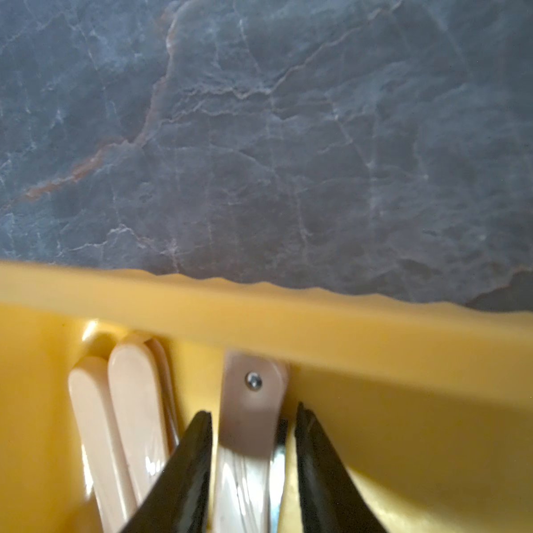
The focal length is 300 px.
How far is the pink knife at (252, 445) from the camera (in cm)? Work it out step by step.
True size ≈ 1.7 cm
Edge pixels: (218, 441), (273, 448)
Apparent size = √((273 - 218)² + (448 - 441)²) = 55 px
Depth = focal length · true size / apparent size = 300 · 1.7 / 55 = 9.3 cm
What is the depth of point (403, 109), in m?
0.08
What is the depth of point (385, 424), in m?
0.09
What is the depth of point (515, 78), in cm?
7.1
